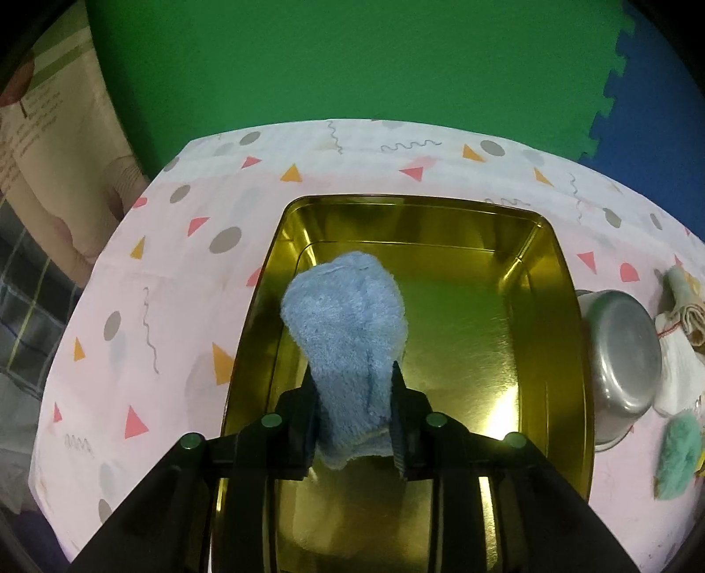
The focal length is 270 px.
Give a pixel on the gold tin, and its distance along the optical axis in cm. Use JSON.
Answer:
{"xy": [569, 309], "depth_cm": 11.7}

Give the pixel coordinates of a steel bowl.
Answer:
[626, 353]

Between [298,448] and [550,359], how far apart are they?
15.0cm

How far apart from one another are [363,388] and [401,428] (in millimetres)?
35

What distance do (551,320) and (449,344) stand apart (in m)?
0.070

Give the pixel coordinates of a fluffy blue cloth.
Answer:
(344,318)

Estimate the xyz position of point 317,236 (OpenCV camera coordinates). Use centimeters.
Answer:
(-2.4, -4.5, 18.9)

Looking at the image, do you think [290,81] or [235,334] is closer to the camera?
[235,334]

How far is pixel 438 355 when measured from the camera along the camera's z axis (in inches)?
6.18

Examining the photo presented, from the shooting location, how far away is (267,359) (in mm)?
142

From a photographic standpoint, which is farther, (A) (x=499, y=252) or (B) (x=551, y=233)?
(A) (x=499, y=252)

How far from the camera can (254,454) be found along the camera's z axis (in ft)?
0.201

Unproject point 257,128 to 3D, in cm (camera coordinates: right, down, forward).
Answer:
(-13.6, -25.1, 32.5)

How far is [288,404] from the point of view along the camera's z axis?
88mm

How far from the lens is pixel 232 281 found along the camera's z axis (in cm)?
19.7

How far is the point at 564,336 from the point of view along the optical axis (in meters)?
0.120

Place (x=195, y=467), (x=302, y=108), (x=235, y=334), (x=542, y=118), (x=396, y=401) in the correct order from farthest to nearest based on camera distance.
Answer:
(x=302, y=108) > (x=542, y=118) > (x=235, y=334) > (x=396, y=401) > (x=195, y=467)

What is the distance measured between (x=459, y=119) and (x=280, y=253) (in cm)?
29.3

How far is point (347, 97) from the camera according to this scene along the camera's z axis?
11.07 inches

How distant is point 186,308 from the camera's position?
0.623 ft
